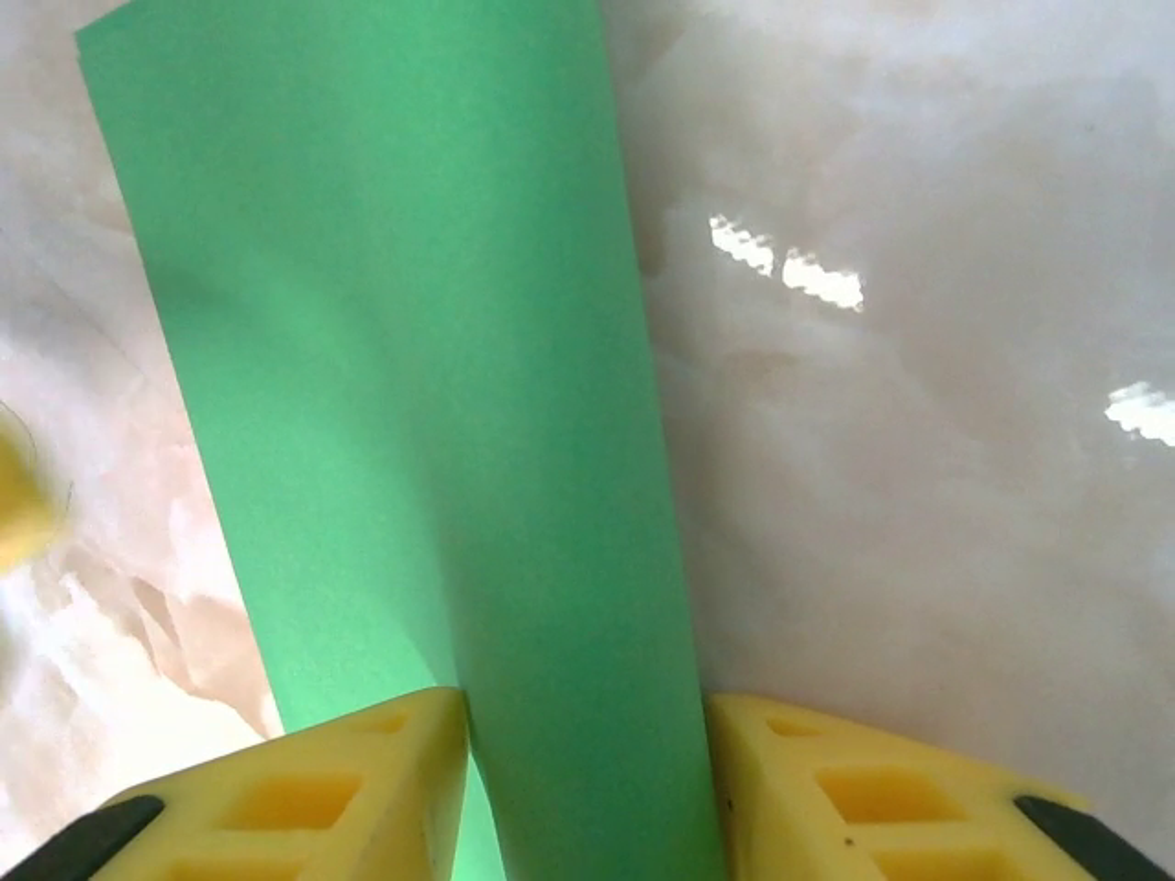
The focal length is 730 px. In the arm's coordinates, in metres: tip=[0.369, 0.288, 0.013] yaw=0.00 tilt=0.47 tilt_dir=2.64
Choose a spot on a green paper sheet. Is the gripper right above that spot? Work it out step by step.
Green paper sheet: pixel (373, 188)
Spot straight below the gripper: (593, 720)
Gap right in the picture: about -0.018 m
Gap up in the picture: about 0.065 m
Picture right, in the arm's axes = (cos(yaw), sin(yaw)) = (cos(0.00), sin(0.00)) = (1.000, 0.000)
Picture up, in the arm's axes = (-sin(yaw), cos(yaw)) = (0.000, 1.000)
Move = gap right * picture right + gap up * picture up = -0.018 * (1.000, 0.000) + 0.065 * (0.000, 1.000) = (-0.018, 0.065) m
New position = tip + move = (0.369, 0.288) + (-0.018, 0.065) = (0.351, 0.353) m
Length of the move = sqrt((-0.018)^2 + 0.065^2) = 0.067 m
Lined up (within 0.02 m)? 0.067 >= 0.02, so no
